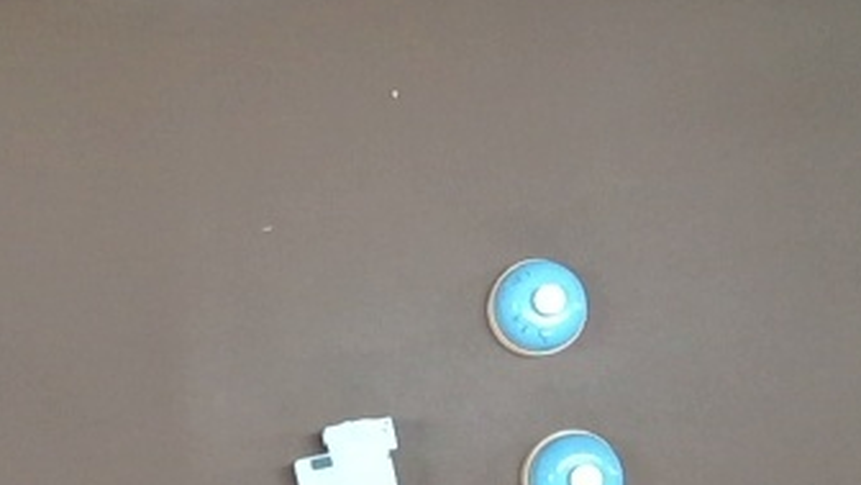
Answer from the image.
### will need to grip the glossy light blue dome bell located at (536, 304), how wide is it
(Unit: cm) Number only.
6.4

